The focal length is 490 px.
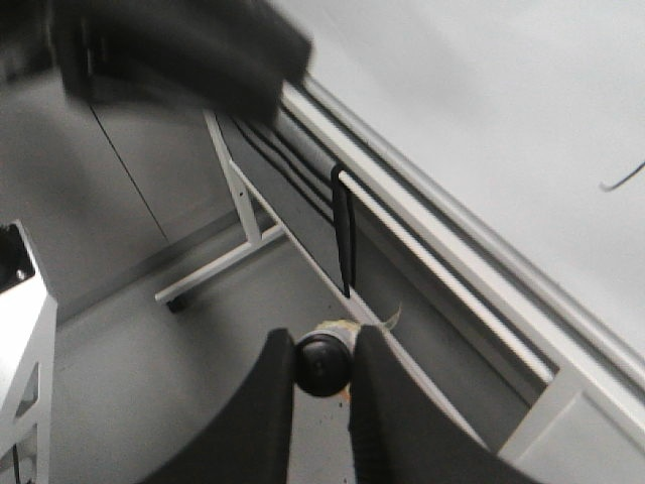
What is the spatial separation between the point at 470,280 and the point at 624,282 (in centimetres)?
14.2

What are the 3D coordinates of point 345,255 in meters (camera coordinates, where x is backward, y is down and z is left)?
(-0.699, 0.034, -0.026)

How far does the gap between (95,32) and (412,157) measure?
28.1 cm

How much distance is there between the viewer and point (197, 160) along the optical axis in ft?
3.88

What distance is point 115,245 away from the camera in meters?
1.25

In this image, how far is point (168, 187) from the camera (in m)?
1.20

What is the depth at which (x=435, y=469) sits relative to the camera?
6.3cm

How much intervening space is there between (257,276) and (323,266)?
604mm

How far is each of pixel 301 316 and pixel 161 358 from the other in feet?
1.24

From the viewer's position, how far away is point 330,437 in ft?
3.72

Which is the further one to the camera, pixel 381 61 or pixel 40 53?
pixel 381 61

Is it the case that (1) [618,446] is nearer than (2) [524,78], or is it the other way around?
(2) [524,78]

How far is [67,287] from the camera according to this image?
1.26 metres

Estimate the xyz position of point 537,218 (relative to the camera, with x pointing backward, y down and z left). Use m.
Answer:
(-0.314, -0.008, -0.133)

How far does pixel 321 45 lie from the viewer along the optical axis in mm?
436

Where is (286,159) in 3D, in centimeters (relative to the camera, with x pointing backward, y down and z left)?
(-67.2, -9.8, 5.5)

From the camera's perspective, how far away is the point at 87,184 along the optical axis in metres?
1.07

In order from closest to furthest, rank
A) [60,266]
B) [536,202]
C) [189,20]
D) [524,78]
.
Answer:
1. [189,20]
2. [524,78]
3. [536,202]
4. [60,266]

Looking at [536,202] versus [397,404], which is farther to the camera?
[536,202]

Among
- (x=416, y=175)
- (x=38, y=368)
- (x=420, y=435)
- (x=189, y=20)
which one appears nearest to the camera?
(x=420, y=435)

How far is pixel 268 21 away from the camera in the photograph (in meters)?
0.18

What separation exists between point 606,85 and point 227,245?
4.227 feet

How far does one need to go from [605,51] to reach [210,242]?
131.3 cm
